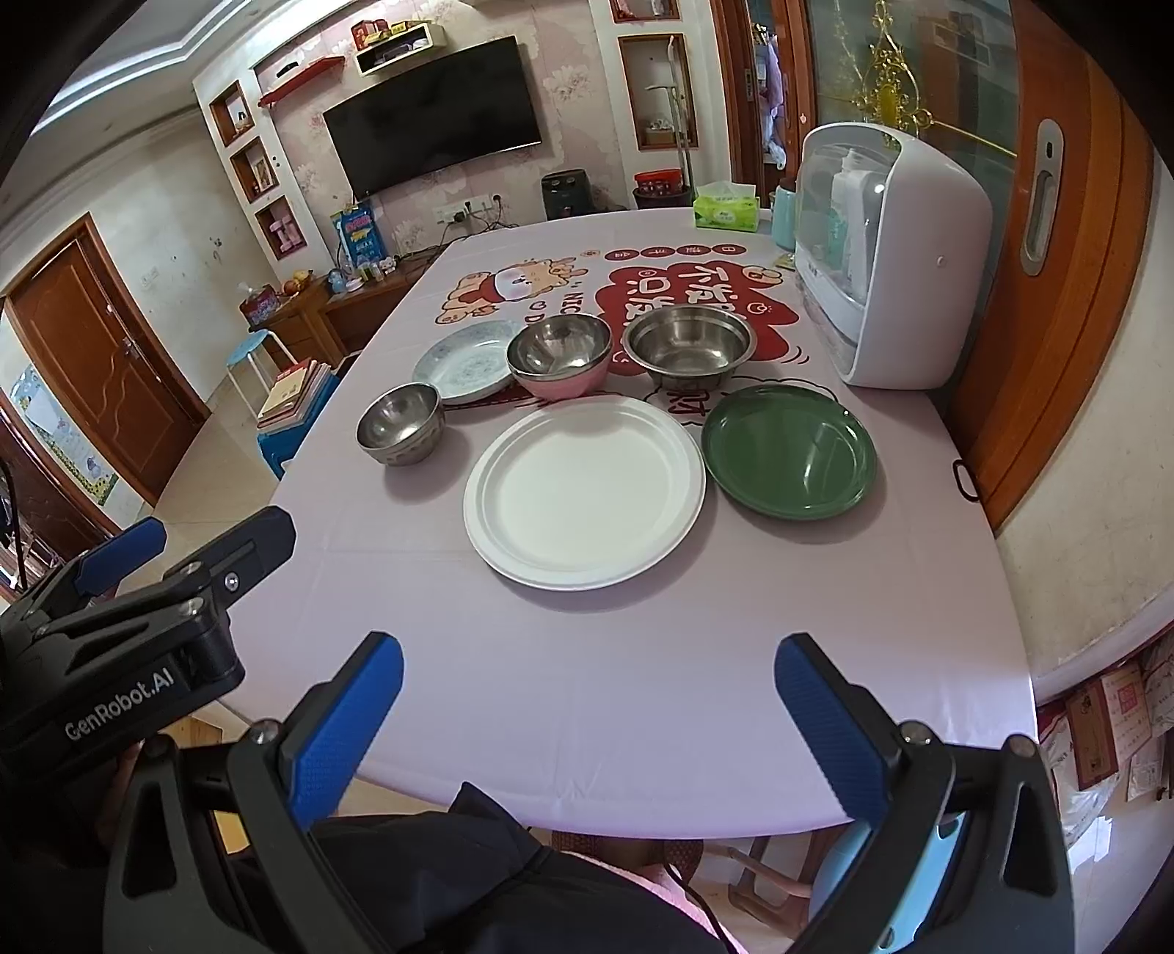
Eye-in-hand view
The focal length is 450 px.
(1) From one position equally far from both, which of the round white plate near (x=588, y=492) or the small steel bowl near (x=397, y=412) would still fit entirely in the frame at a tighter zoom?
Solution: the small steel bowl
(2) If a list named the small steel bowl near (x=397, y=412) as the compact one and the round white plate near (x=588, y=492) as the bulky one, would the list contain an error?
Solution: no
